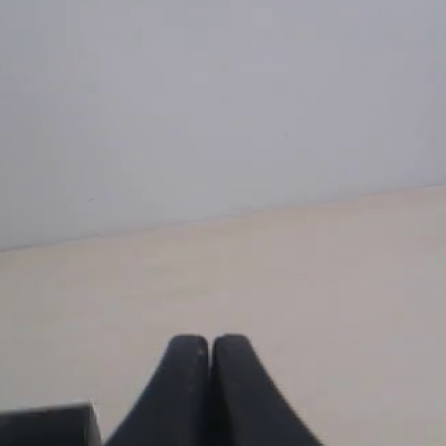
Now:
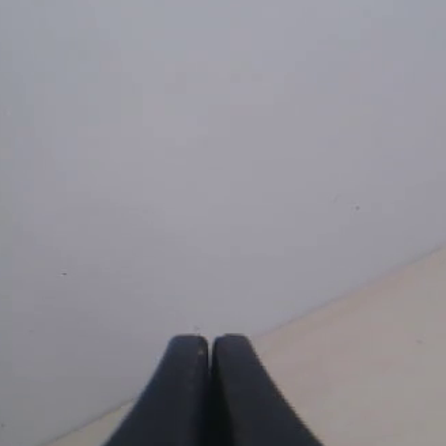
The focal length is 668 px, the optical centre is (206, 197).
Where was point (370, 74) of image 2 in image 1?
[346, 8]
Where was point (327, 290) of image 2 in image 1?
[230, 203]
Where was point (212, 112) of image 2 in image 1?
out of view
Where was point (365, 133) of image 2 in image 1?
[319, 65]
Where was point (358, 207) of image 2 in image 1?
[287, 134]
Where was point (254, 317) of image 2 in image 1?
[153, 207]
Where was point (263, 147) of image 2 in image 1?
[218, 43]
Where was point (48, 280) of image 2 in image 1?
out of view
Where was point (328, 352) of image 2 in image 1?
[214, 260]
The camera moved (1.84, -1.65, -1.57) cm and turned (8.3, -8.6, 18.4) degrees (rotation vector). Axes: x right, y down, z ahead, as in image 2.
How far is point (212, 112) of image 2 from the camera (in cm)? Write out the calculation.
In image 1: out of view, so can't triangulate
Estimated depth ≈ 64.0 cm
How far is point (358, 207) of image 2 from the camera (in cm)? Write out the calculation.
In image 1: (287, 134)
Lens distortion: small
Corrected for the turn = (287, 134) rotated by (-8.3, 8.6, -18.4) degrees = (380, 190)
Disparity in x = 380 - 358 = 22 px
Pixels from centre = 380 - 206 = 174 px
Depth = (focal length · move right - pixels from centre · move ahead) / disparity = (668 · 1.84 - 174 · (-1.57)) / 22 = (1229.12 - (-273.18)) / 22 = 1502.3 / 22 = 68.3 cm
